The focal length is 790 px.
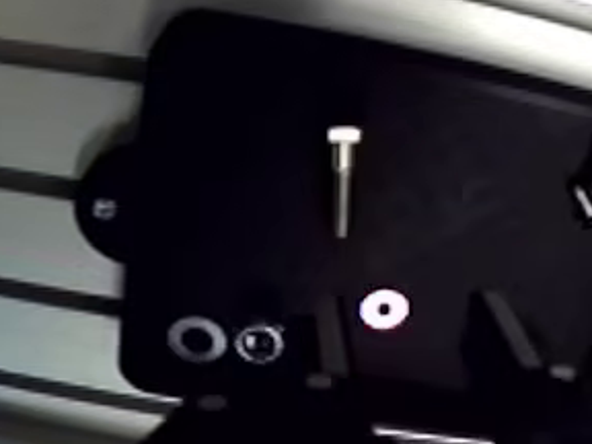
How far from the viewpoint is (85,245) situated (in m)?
0.295

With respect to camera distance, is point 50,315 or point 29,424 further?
point 29,424

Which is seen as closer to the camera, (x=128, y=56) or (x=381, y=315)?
(x=128, y=56)

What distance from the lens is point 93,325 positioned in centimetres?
31.4

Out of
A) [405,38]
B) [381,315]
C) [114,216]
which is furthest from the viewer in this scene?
[381,315]

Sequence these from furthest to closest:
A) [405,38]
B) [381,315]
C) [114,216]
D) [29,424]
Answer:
[29,424] > [381,315] > [114,216] > [405,38]

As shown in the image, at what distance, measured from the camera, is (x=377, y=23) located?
254mm

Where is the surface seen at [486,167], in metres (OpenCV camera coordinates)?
(0.067, -0.019, 0.274)

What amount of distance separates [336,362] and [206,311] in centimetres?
16.0

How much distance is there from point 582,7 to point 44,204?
8.20 inches

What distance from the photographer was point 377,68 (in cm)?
25.7

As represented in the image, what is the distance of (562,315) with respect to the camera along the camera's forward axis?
304 mm

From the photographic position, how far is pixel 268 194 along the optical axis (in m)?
0.278

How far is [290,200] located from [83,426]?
152 mm

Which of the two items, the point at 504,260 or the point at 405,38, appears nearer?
the point at 405,38

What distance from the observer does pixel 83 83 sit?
0.866 ft

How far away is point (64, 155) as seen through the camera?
0.277 meters

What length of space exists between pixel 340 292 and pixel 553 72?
0.113 meters

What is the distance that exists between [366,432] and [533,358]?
46 millimetres

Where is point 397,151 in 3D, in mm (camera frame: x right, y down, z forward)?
(35, -25, 271)

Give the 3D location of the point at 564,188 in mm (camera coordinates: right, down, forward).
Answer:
(98, -13, 277)

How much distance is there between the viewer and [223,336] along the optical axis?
30.6 cm

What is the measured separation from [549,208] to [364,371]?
0.099 meters
